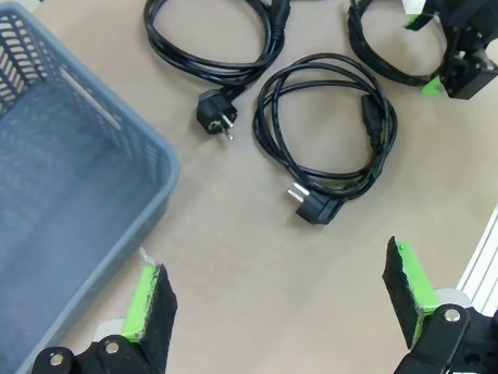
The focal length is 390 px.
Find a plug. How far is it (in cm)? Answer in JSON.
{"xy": [318, 208], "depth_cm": 37.4}
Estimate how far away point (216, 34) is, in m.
0.427
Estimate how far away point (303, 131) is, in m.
0.423
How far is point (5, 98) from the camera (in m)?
0.325
